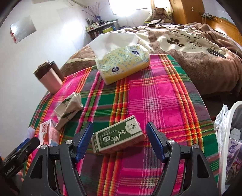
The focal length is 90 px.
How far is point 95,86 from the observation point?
0.248 metres

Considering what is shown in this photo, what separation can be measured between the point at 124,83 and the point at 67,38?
1.777 metres

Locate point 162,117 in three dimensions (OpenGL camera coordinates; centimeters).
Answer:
(7.1, -2.8, -13.8)

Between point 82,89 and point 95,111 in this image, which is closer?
point 95,111

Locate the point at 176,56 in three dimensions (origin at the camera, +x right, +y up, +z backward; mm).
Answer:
(271, 209, -343)

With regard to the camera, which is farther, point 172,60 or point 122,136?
point 172,60

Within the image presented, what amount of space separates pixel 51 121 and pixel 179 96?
274 millimetres

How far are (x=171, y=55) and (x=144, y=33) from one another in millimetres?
451

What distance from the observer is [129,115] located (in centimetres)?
16.0

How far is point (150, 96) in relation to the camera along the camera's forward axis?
6.76 inches

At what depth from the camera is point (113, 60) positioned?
0.209 meters

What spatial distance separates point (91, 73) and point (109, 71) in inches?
4.89

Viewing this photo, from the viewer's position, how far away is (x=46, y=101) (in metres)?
0.307

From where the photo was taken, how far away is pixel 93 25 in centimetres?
169.0

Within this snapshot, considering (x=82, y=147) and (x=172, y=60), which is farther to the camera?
(x=172, y=60)

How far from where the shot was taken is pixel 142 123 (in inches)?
5.62

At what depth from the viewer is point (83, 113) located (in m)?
0.196
